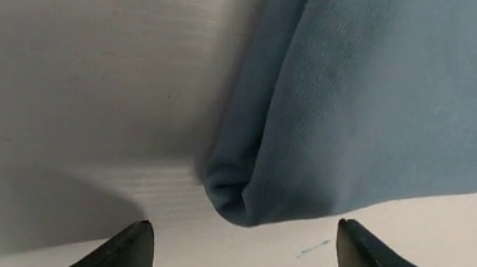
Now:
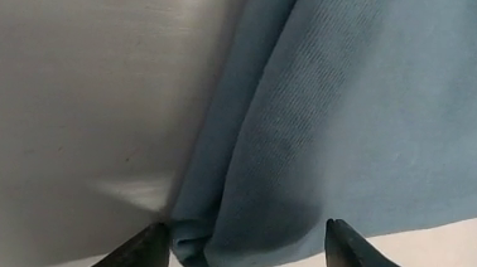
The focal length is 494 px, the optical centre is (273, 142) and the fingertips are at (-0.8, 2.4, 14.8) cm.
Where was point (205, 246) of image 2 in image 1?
[242, 190]
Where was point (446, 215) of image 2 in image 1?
out of view
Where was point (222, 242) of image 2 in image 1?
[258, 192]
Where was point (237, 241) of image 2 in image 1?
[272, 194]
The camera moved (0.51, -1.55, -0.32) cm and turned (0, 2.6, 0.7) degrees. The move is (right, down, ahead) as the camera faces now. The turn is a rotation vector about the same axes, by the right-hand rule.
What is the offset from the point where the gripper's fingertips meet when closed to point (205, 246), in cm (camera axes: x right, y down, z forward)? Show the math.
Match in image 1: (242, 190)
Lens distortion: small
Without the rotation = (242, 190) rotated by (0, -2.6, -0.7) degrees = (220, 191)
Shift in y = 191 - 246 = -55 px
Pixels from centre = 191 - 142 = 49 px
Depth = (focal length * move down - pixels from centre * move ahead) / shift = (494 * (-1.55) - 49 * (-0.32)) / (-55) = (-765.7 - (-15.68)) / (-55) = -750.02 / (-55) = 13.6 cm
Right of the camera = (x - centre x) * depth / focal length = (205 - 273) * 13.6 / 494 = -1.9 cm
Down from the camera = (y - centre y) * depth / focal length = (246 - 142) * 13.6 / 494 = 2.9 cm
From the fingertips = (right, down, depth) - fingertips = (-1.9, 2.9, 13.6) - (-0.8, 2.4, 14.8) = (-1.1, 0.5, -1.2) cm
Would the fingertips close on that exact spot? yes
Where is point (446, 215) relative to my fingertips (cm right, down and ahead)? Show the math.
Match in image 1: out of view, so can't triangulate
Estimated depth: about 21.8 cm
Right of the camera = (x - centre x) * depth / focal length = (446 - 273) * 21.8 / 494 = 7.6 cm
Down from the camera = (y - centre y) * depth / focal length = (215 - 142) * 21.8 / 494 = 3.2 cm
From the fingertips = (right, down, depth) - fingertips = (7.6, 3.2, 21.8) - (-0.8, 2.4, 14.8) = (8.4, 0.8, 7.0) cm
Would the fingertips close on that exact spot? no
